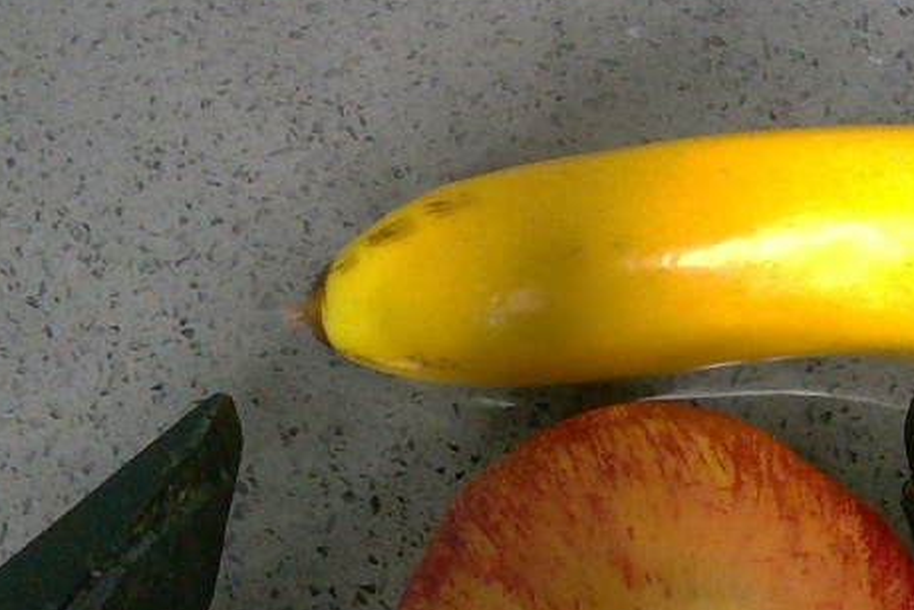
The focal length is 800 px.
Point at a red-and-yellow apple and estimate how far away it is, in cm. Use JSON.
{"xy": [652, 555], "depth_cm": 7.2}
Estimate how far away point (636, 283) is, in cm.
10.4
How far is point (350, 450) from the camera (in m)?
0.136
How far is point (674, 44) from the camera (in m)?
0.157
